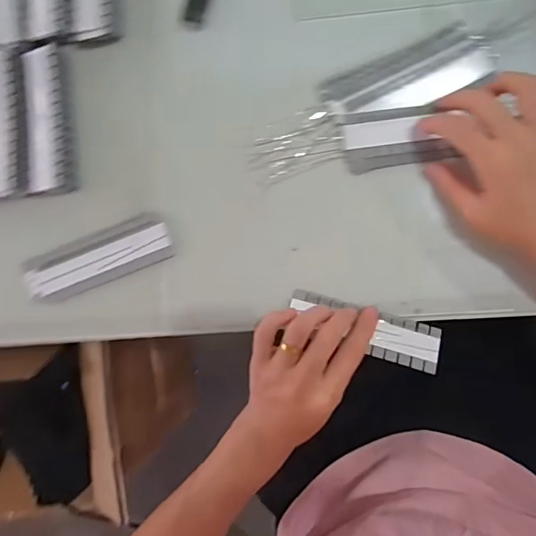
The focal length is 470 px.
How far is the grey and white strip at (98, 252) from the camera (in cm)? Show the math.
Endpoints: (26, 288), (169, 230)
True span ≈ 13.7 cm
Span in the image = √((169 − 26)² + (288 − 230)²) = 154 px
Distance from the camera = focal length × true span / span in the image = 470 × 13.7 / 154 = 41.8 cm
